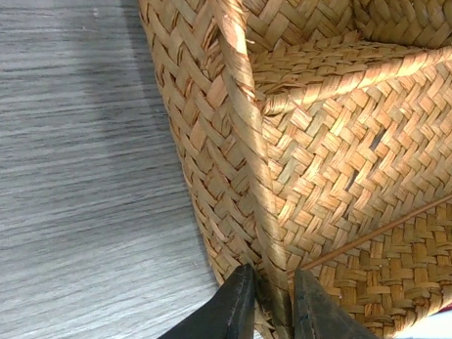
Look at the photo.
Q1. Along the approach direction, how far is the woven tray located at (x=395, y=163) past the fingertips? Reply in plain English.
A1. Estimated 78mm.

Q2. how much to nudge the hand left or right for the woven tray
Reply in plain English.
A2. It comes to 63mm to the right.

